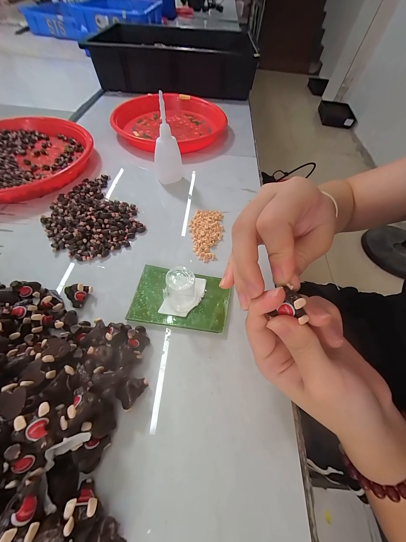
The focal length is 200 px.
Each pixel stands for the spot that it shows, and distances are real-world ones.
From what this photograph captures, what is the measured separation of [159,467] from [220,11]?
2.39 metres

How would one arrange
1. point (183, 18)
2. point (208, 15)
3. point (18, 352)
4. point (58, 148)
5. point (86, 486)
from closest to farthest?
point (86, 486)
point (18, 352)
point (58, 148)
point (183, 18)
point (208, 15)

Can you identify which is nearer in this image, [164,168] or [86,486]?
[86,486]

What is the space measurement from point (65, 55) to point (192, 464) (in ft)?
3.97

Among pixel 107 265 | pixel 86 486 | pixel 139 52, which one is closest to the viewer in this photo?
pixel 86 486

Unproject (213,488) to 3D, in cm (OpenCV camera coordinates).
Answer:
(0.8, 16.2, 14.7)

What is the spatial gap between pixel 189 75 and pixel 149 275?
0.63 metres

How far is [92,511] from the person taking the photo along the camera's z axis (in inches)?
4.72

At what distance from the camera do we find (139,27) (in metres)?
0.63

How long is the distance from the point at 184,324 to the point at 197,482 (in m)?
0.12

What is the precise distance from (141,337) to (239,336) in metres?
0.10

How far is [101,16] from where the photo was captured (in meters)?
0.60

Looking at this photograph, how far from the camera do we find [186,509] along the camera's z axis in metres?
0.14

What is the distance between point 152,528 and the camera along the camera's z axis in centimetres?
13.3

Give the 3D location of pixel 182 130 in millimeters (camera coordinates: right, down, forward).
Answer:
(-45, -312, 442)

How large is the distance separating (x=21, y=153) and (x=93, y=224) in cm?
25.1

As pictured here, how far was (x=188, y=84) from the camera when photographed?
588 mm

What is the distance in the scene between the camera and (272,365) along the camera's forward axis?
144 millimetres

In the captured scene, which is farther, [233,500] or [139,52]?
[139,52]

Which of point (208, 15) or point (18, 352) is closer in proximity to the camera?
point (18, 352)

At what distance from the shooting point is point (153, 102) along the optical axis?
1.542ft

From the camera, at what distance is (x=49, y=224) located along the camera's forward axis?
26.5cm

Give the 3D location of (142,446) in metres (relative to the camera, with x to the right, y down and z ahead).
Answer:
(-0.047, 0.135, 0.153)
